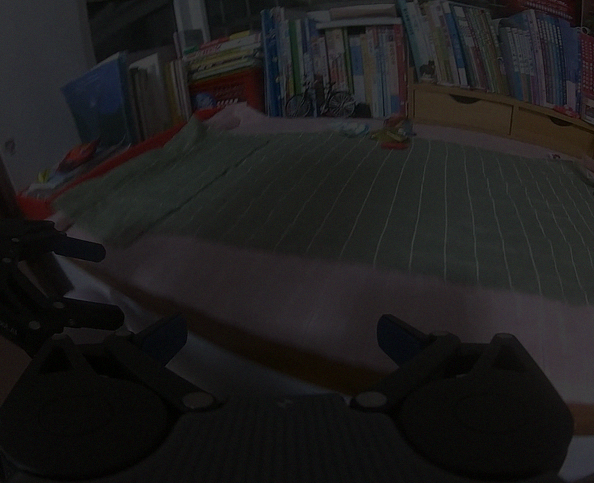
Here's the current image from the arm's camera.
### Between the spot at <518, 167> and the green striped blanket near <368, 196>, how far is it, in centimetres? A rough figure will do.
28 centimetres

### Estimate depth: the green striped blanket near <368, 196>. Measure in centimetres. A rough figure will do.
32 centimetres

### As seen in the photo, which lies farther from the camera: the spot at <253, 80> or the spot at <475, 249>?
The spot at <253, 80>

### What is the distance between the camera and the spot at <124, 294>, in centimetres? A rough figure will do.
25 centimetres

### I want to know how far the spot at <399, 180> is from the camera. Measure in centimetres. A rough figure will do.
35 centimetres

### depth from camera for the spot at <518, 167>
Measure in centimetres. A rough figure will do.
36 centimetres

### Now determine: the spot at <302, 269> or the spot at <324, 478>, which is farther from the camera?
The spot at <302, 269>

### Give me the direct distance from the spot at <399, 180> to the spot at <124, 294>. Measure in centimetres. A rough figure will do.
33 centimetres

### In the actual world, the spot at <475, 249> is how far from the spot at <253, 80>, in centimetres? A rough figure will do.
65 centimetres

